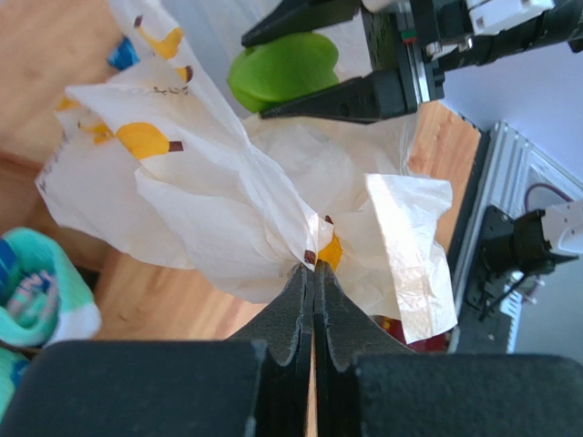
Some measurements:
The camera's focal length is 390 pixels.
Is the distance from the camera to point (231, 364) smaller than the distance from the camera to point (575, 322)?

Yes.

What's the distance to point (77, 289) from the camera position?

~344 mm.

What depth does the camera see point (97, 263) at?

~443 mm.

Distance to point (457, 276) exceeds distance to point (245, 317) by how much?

~137 mm.

